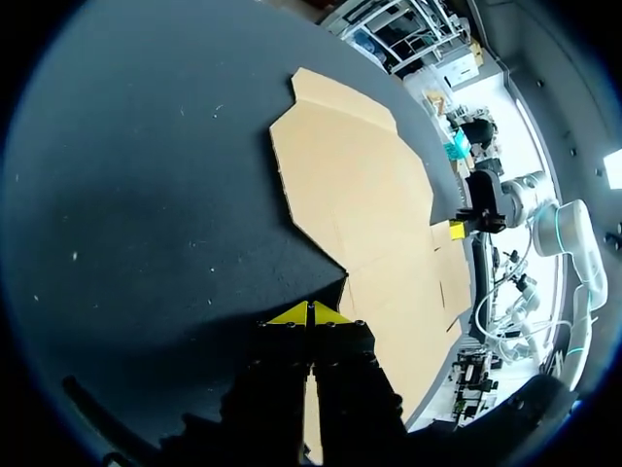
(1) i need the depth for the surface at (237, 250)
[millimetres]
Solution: 94
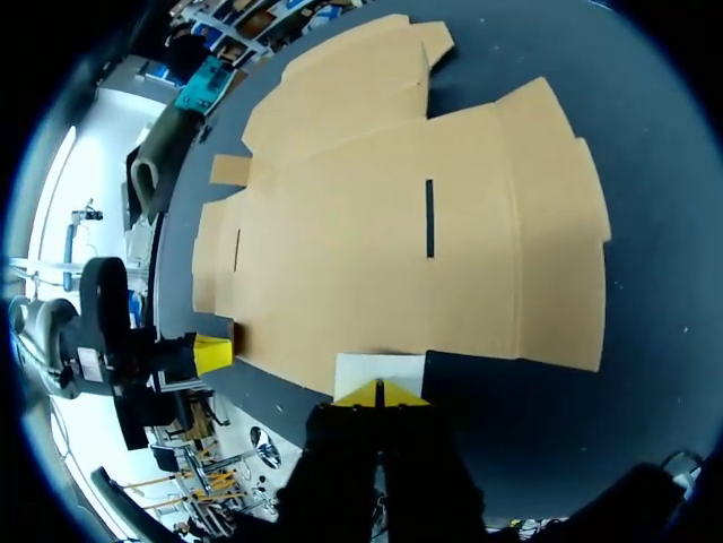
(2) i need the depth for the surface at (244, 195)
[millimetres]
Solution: 212
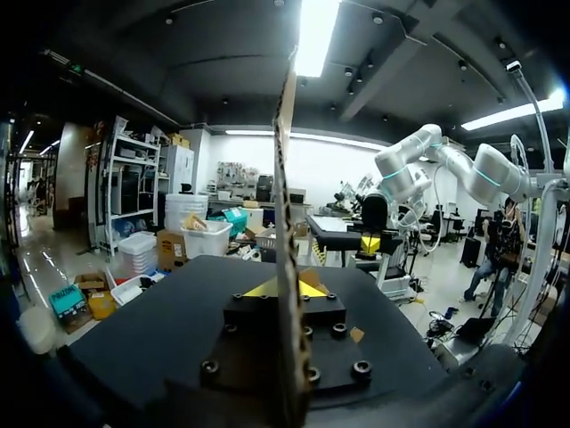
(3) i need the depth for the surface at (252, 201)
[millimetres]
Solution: 4111
